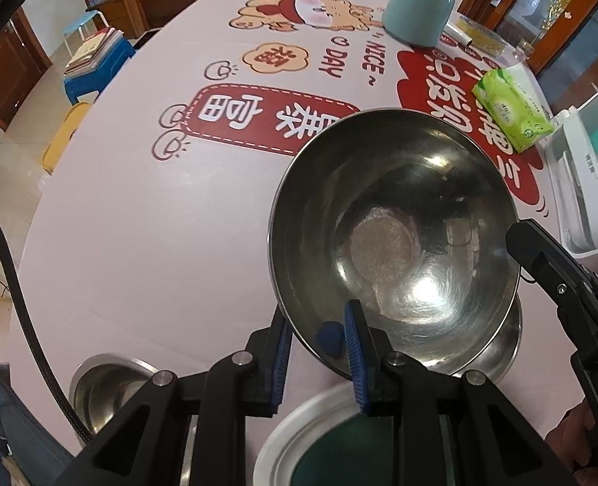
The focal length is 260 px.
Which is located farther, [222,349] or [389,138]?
[222,349]

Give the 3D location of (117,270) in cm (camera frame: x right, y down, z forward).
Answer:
(-18.2, 2.7, 21.8)

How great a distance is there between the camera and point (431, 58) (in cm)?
33.6

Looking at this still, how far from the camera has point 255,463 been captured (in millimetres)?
178

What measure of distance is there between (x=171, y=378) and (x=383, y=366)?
0.215 feet

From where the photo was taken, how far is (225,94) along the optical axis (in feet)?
0.92

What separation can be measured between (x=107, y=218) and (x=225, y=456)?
0.917 feet

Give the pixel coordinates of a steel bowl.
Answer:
(106,389)

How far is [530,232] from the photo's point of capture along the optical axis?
0.284 ft

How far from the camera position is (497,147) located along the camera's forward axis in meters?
0.29

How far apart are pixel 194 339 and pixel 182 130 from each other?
222mm

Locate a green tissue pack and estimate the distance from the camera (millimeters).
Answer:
(511, 109), 261 millimeters

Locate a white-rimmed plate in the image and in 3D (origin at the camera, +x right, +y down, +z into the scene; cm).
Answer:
[298, 427], at (-0.2, 14.8, 17.5)

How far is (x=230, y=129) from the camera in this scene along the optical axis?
0.27 metres

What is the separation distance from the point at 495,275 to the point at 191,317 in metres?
0.23

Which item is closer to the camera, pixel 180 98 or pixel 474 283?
pixel 474 283

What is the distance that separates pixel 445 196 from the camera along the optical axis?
12.6cm

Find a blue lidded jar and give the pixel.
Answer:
(420, 12)

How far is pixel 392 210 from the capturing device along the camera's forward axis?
135 mm

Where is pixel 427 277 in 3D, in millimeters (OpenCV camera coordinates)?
(73, 20, 136)

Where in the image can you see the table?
(145,231)

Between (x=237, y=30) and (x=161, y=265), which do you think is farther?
(x=237, y=30)
